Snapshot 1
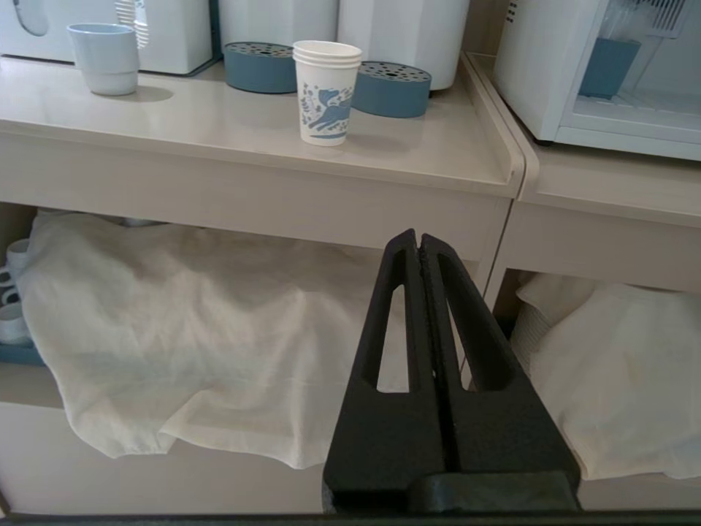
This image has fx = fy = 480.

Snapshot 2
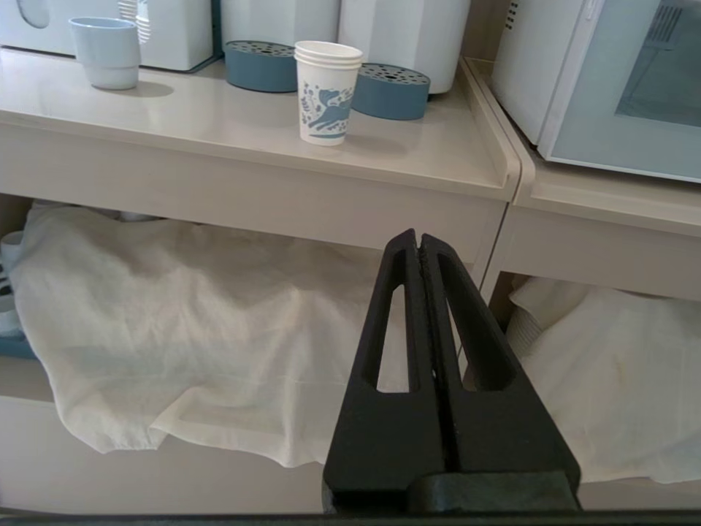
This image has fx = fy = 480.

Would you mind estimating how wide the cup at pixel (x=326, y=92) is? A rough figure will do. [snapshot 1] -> Roughly 6 cm.
